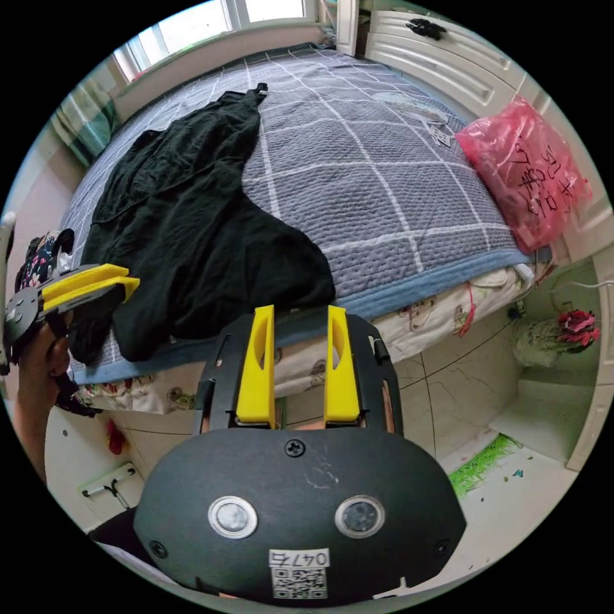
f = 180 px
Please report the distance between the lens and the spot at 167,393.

19.5 centimetres, roughly.

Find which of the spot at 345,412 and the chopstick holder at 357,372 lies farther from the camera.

I can't spot any chopstick holder.

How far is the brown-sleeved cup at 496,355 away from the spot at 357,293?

I can't spot any brown-sleeved cup.

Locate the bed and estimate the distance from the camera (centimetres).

383,178, 21.9 centimetres

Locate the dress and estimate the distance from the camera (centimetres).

192,243, 19.6 centimetres

